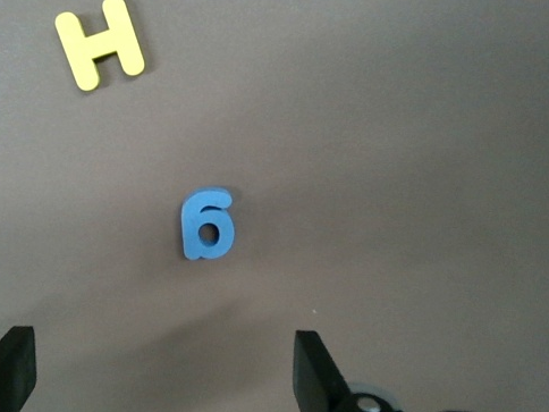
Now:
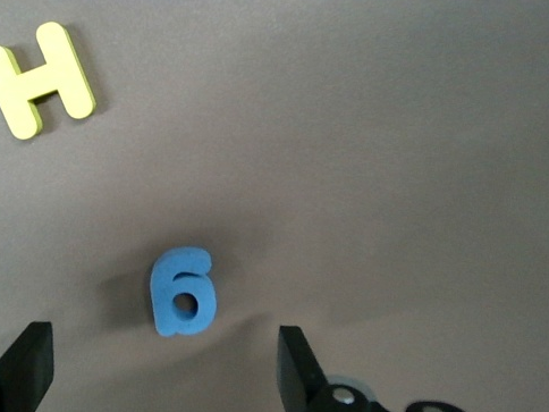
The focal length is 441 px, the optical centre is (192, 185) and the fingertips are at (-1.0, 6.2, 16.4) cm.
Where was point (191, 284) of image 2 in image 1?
[214, 216]
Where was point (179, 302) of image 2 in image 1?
[204, 231]
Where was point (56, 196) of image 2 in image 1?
[107, 140]
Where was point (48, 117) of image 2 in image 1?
[105, 74]
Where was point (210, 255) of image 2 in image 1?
[231, 195]
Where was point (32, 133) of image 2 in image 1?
[93, 85]
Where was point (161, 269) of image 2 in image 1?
[191, 203]
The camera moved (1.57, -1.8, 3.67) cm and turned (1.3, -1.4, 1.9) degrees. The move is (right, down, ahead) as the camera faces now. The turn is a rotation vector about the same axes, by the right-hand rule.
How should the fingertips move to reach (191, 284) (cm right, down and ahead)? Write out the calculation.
Same point in image 1: (214, 216)
Lens distortion: small
Without the rotation = (214, 216) rotated by (-1.3, 1.4, -1.9) degrees = (226, 225)
Parallax in y = 225 − 284 = -59 px
Pixels from centre = 225 − 185 = 40 px
Depth = (focal length × move down − pixels from centre × move ahead) ÷ parallax = (441 × (-1.8) − 40 × 3.67) ÷ (-59) = (-793.8 − 146.8) ÷ (-59) = -940.6 ÷ (-59) = 15.9 cm
Right of the camera = (x − centre x) × depth ÷ focal length = (191 − 192) × 15.9 ÷ 441 = 0.0 cm
Down from the camera = (y − centre y) × depth ÷ focal length = (284 − 185) × 15.9 ÷ 441 = 3.6 cm
From the fingertips = (right, down, depth) − fingertips = (0.0, 3.6, 15.9) − (-1.0, 6.2, 16.4) = (1.0, -2.6, -0.5) cm
Would closing now pinch that exact spot? no
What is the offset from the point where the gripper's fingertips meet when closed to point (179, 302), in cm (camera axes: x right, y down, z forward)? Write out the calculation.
Same point in image 1: (204, 231)
Lens distortion: small
Without the rotation = (204, 231) rotated by (-1.3, 1.4, -1.9) degrees = (217, 241)
Parallax in y = 241 − 302 = -61 px
Pixels from centre = 241 − 185 = 56 px
Depth = (focal length × move down − pixels from centre × move ahead) ÷ parallax = (441 × (-1.8) − 56 × 3.67) ÷ (-61) = (-793.8 − 205.52) ÷ (-61) = -999.32 ÷ (-61) = 16.4 cm
Right of the camera = (x − centre x) × depth ÷ focal length = (179 − 192) × 16.4 ÷ 441 = -0.5 cm
Down from the camera = (y − centre y) × depth ÷ focal length = (302 − 185) × 16.4 ÷ 441 = 4.4 cm
From the fingertips = (right, down, depth) − fingertips = (-0.5, 4.4, 16.4) − (-1.0, 6.2, 16.4) = (0.5, -1.8, 0.0) cm
Would closing now pinch that exact spot? no
